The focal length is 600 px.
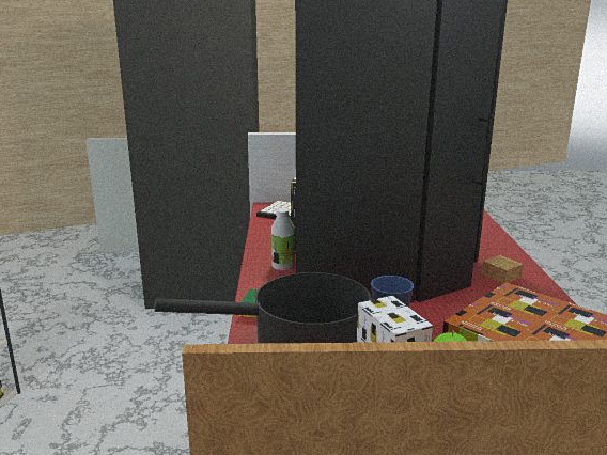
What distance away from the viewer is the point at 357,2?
109.1 centimetres

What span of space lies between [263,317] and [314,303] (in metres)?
0.181

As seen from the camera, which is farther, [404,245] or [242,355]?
[404,245]

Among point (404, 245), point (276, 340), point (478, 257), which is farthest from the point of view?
point (478, 257)

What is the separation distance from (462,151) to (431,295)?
309 mm

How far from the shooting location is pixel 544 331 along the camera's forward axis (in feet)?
3.368

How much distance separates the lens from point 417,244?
1218mm

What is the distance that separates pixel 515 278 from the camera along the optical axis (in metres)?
1.367

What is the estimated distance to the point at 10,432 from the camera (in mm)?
2214

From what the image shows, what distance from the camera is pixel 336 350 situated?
0.705 m

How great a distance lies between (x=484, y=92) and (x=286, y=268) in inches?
23.15

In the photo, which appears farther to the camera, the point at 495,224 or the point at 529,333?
the point at 495,224

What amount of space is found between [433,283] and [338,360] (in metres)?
0.604

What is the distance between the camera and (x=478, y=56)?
114.0 cm

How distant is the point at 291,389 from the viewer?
72.0 cm

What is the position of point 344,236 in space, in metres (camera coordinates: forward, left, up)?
(1.247, -0.085, -0.019)

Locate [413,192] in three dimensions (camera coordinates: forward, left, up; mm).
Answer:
(1184, -216, 68)
